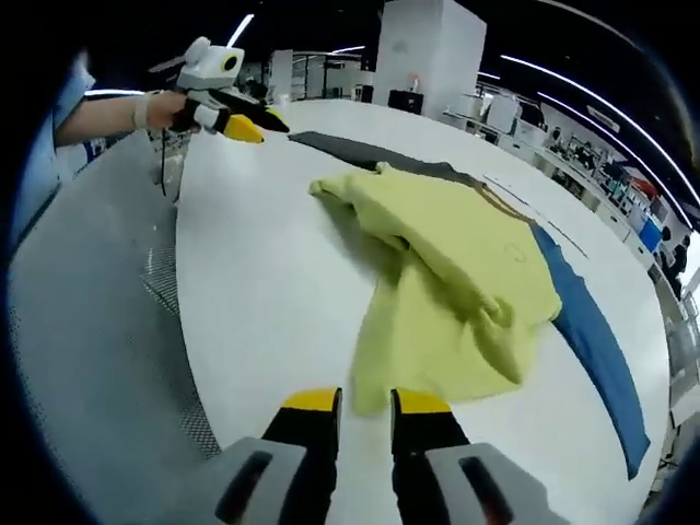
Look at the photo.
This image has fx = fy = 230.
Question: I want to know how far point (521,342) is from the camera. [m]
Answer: around 0.140 meters

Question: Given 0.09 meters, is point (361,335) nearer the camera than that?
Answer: no

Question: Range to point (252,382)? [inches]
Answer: around 4.9 inches

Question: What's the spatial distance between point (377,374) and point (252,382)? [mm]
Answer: around 80 millimeters

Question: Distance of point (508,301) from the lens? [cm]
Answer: around 15.8 centimeters

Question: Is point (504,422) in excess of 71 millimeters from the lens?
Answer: yes

